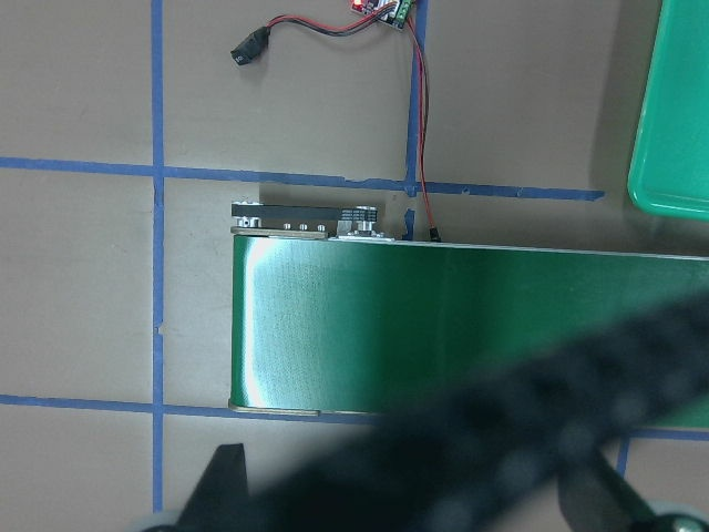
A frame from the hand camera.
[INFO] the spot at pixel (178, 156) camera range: 0.484m
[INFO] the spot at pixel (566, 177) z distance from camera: 0.488m
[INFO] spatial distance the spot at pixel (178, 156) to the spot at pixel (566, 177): 0.367m
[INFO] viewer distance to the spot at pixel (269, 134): 0.481m
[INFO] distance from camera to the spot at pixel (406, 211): 0.491m
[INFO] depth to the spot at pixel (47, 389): 0.519m
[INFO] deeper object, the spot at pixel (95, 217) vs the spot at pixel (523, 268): the spot at pixel (95, 217)
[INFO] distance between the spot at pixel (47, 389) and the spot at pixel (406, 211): 0.403m
